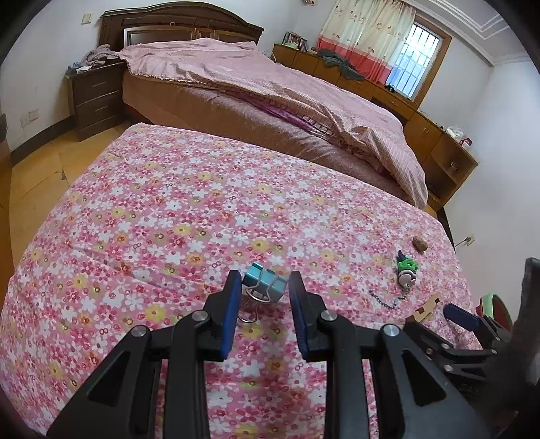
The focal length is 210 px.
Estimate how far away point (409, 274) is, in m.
0.166
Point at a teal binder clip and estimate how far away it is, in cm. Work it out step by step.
Position in the image: (266, 281)
Endpoints: (244, 274), (282, 295)
Size in pixels = √((282 - 244)² + (295 - 274)²) = 43 px
Physical size ≈ 2.6 cm
Distance = focal length × physical size / size in pixels = 210 × 2.6 / 43 = 12.7 cm
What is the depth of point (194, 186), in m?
0.181
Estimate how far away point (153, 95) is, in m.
0.855
